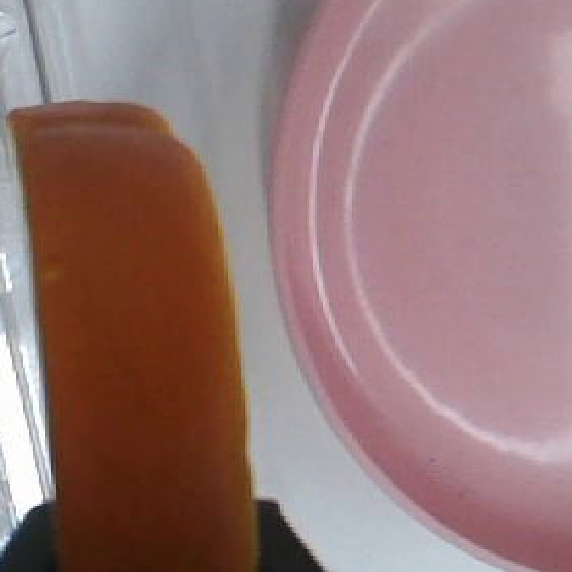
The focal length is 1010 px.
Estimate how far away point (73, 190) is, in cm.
9.3
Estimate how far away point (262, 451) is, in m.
0.296
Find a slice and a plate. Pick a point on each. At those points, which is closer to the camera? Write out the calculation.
Slice: pixel (134, 299), depth ≈ 8.9 cm
Plate: pixel (538, 171), depth ≈ 28.3 cm
Comparison: 8.9 < 28.3
Closer: slice
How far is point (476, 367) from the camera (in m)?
0.289
